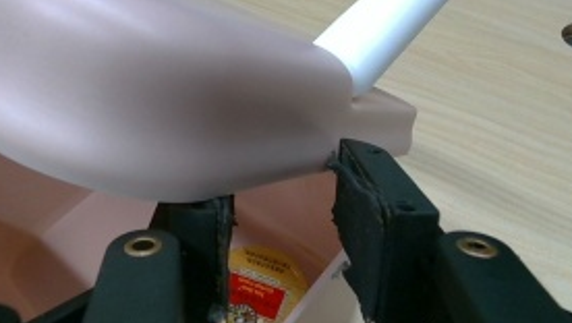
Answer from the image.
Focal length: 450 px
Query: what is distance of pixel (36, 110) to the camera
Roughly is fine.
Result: 70 millimetres
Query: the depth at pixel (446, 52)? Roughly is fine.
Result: 426 millimetres
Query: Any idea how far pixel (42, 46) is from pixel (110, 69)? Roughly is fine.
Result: 12 millimetres
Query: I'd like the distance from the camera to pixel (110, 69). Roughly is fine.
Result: 66 millimetres
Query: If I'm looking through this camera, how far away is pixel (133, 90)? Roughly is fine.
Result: 67 millimetres
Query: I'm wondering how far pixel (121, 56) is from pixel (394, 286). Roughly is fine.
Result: 58 millimetres
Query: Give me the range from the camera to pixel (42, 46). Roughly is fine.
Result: 66 millimetres
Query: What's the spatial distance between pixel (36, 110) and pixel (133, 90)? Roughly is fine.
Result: 18 millimetres
